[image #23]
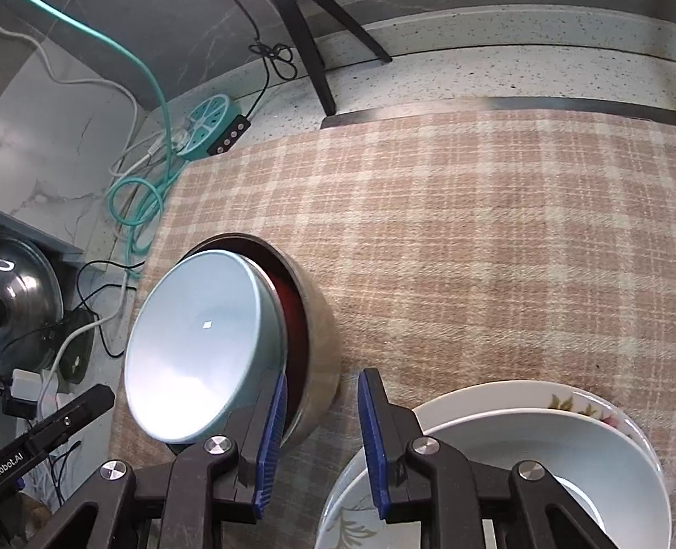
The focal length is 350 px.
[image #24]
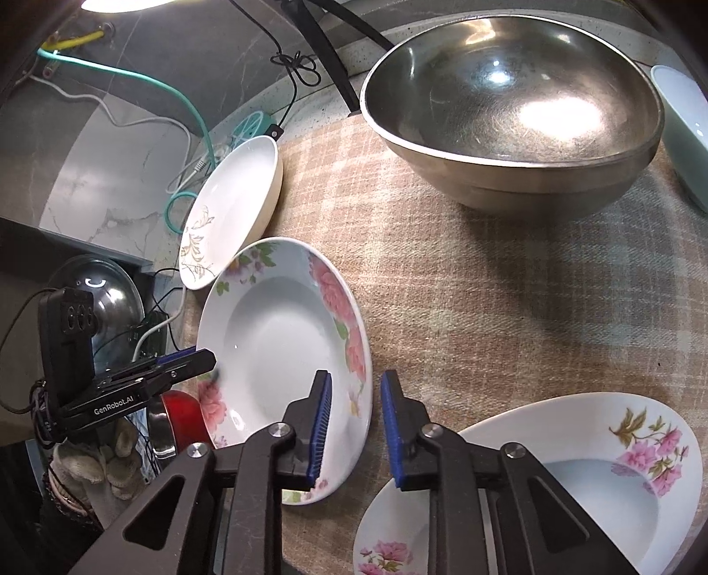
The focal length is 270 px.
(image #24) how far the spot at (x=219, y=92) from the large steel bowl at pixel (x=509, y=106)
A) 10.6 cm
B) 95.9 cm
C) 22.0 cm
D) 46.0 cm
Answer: D)
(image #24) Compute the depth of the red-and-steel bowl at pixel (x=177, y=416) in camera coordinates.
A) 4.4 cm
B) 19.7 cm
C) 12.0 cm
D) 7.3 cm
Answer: B)
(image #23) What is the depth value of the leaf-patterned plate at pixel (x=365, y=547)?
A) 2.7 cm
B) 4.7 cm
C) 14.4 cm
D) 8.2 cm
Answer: C)
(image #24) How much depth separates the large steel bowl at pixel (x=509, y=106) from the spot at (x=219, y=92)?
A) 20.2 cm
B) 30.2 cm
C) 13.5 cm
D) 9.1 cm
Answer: A)
